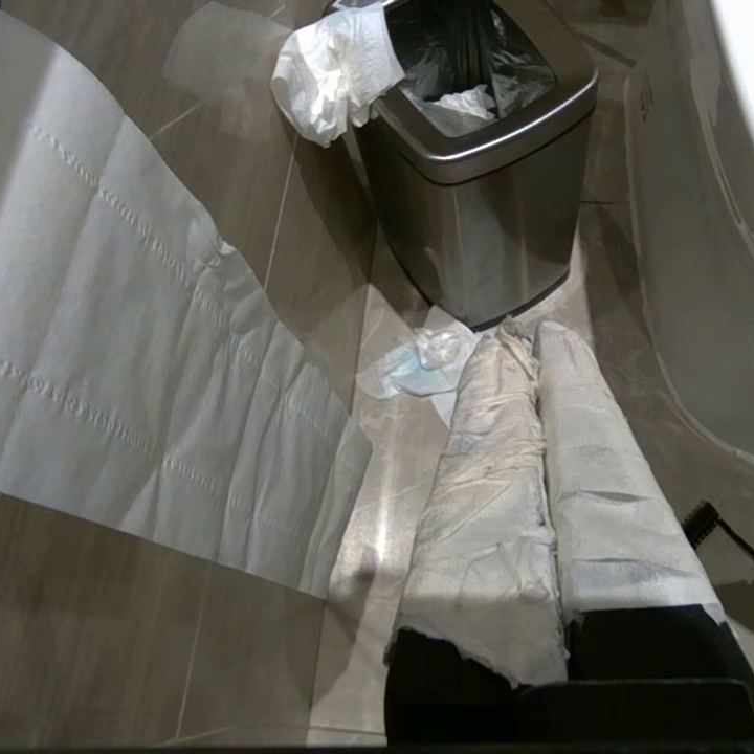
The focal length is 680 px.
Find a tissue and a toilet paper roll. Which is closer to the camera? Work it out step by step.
Tissue: at (334, 74), depth ~ 54.3 cm
Toilet paper roll: at (50, 359), depth ~ 15.9 cm
Comparison: 15.9 < 54.3
Closer to the camera: toilet paper roll
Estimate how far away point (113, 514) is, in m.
0.188
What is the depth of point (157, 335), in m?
0.203
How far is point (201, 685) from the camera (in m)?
0.444
